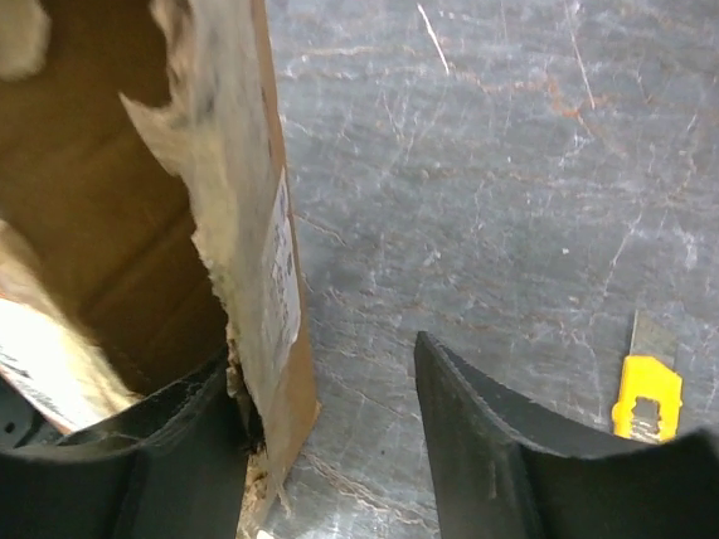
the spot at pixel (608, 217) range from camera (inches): 10
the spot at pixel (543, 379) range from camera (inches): 9
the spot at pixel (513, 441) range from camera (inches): 3
